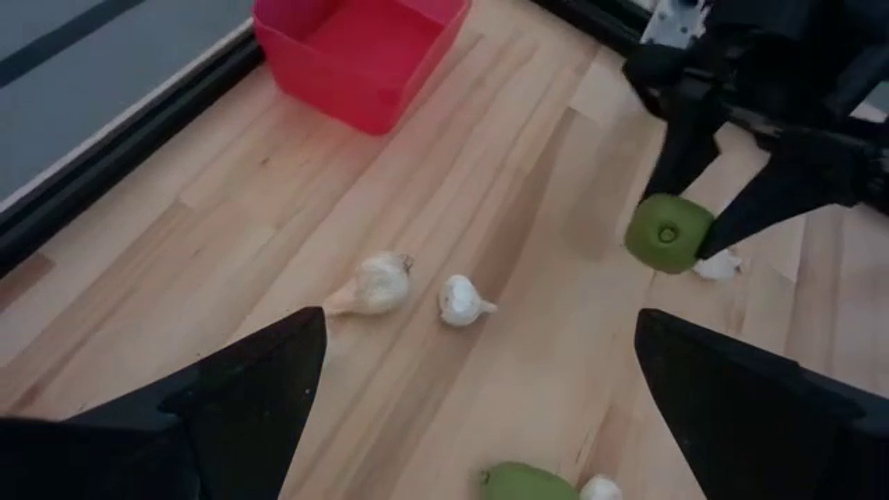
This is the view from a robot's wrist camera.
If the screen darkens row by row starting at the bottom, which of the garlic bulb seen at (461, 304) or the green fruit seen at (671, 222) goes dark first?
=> The garlic bulb
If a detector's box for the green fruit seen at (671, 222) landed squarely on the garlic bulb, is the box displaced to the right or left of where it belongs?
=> Left
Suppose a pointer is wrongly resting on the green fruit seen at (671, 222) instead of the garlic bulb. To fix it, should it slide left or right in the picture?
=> Left
